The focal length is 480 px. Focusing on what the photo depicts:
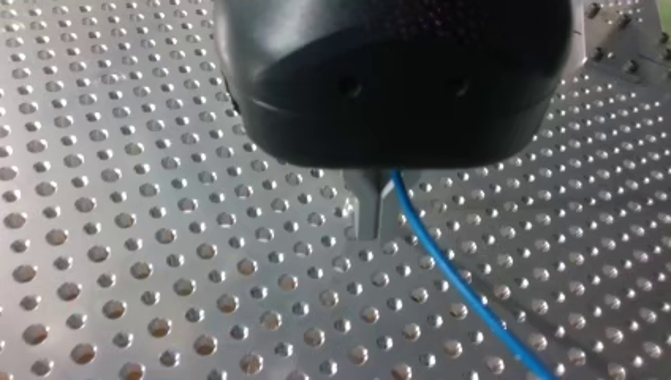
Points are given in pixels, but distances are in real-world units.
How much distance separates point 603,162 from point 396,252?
0.578 feet

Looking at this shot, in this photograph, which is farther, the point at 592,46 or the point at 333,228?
the point at 592,46

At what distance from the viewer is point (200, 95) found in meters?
0.282

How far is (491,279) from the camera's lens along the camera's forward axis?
24.6 centimetres

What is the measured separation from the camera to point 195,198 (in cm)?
23.9

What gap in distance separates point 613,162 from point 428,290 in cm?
18.3

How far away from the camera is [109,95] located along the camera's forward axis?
0.270m

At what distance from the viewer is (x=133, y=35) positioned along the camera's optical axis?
0.992 ft

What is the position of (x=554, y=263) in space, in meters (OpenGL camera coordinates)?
(0.115, -0.032, -0.260)

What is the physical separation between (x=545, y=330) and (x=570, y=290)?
0.103 feet

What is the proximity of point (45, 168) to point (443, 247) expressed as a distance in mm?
202

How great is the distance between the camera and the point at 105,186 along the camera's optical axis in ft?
0.761

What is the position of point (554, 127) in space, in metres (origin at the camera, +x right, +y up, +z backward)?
(0.148, 0.054, -0.336)

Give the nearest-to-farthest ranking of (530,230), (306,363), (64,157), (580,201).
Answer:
(306,363)
(64,157)
(530,230)
(580,201)

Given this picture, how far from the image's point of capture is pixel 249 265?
0.733 ft

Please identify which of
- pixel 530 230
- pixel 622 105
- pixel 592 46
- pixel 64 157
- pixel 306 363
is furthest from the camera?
pixel 592 46

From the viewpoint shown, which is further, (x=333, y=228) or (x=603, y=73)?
(x=603, y=73)

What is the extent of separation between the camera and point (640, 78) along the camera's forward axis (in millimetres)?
401

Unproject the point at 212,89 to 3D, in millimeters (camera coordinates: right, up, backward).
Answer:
(-77, 69, -288)

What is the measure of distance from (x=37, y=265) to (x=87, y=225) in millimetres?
26

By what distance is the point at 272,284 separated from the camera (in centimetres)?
21.9

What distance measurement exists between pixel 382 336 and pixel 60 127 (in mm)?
193

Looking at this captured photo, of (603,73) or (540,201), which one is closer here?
(540,201)
